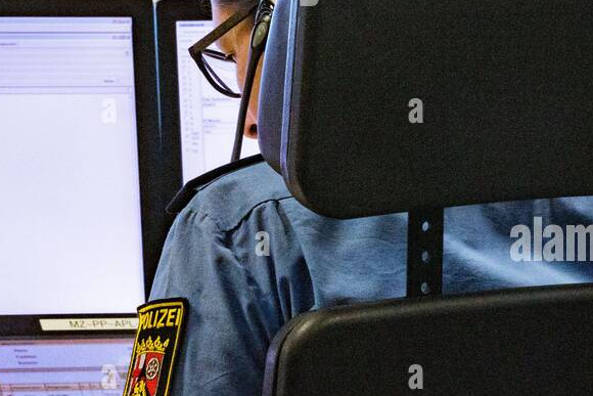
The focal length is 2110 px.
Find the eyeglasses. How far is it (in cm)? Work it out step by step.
Pixel: (218, 54)
Edge pixels: (212, 86), (229, 16)
Size in pixels = √((229 - 212)² + (86 - 16)²) = 72 px
Real size ≈ 5.4 cm
Depth = focal length × real size / size in pixels = 2110 × 5.4 / 72 = 158.2 cm
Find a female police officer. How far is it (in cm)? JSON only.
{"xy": [309, 250], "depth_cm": 129.8}
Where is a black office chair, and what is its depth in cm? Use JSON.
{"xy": [568, 123], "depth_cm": 114.1}
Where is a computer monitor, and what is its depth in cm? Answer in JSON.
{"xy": [19, 377], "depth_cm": 166.2}
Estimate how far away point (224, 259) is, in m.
1.306
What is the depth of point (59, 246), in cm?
173.8
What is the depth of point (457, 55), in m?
1.129
